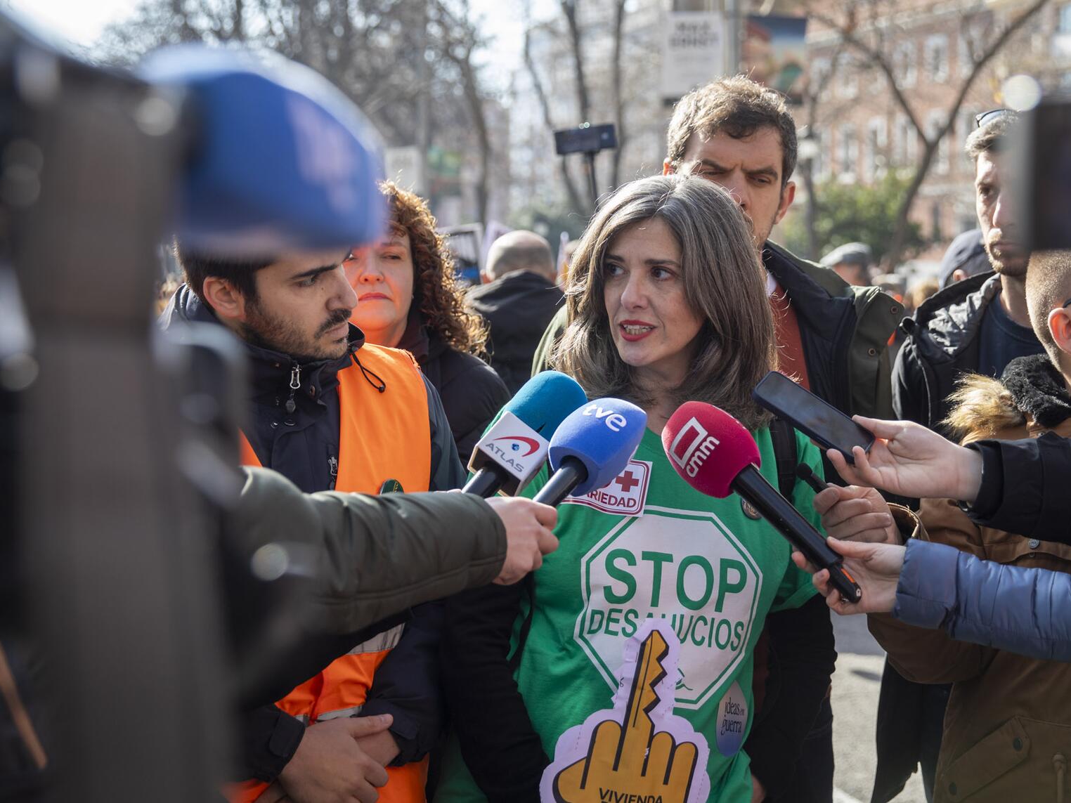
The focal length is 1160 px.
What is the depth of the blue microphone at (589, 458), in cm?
223.0
